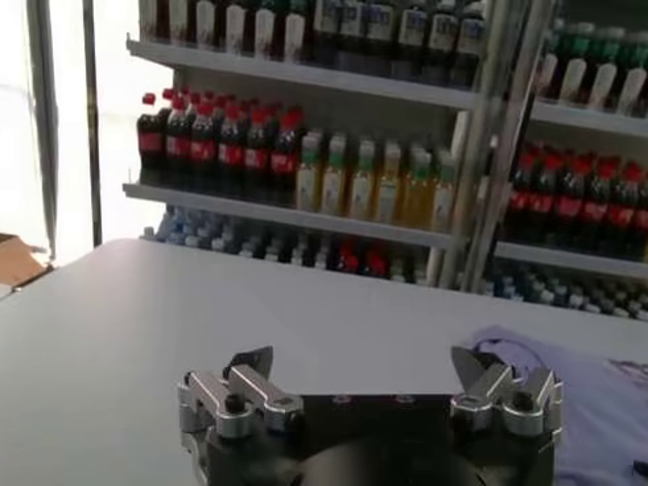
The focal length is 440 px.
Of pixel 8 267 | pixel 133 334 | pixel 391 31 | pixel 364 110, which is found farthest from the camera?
pixel 8 267

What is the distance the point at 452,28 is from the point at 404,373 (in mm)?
921

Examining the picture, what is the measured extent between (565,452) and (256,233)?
1.142 m

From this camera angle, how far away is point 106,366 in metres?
0.392

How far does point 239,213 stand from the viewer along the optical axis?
1.177 metres

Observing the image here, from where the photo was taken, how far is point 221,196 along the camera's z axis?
46.59 inches

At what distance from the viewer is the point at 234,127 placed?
1.133m

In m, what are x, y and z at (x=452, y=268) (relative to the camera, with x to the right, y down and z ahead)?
(0.339, 0.068, 1.139)

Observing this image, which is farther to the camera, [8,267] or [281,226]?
[8,267]

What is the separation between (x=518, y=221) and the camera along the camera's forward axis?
3.767ft

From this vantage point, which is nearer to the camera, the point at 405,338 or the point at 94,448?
the point at 94,448

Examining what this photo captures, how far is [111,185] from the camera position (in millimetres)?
1840

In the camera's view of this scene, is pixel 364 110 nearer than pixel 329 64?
No

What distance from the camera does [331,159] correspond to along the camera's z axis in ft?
3.728

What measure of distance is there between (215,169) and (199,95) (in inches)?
10.50

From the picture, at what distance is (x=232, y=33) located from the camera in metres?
1.088

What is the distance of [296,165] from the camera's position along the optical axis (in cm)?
115.3

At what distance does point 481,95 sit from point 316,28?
435mm

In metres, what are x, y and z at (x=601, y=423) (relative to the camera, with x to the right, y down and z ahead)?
(0.253, 0.164, 0.383)

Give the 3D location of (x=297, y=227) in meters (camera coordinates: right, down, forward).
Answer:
(-0.085, -0.049, 1.441)

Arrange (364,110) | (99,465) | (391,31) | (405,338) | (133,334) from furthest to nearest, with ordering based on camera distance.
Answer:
(364,110) → (391,31) → (405,338) → (133,334) → (99,465)

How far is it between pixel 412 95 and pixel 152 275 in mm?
777

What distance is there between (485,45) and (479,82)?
0.086 m
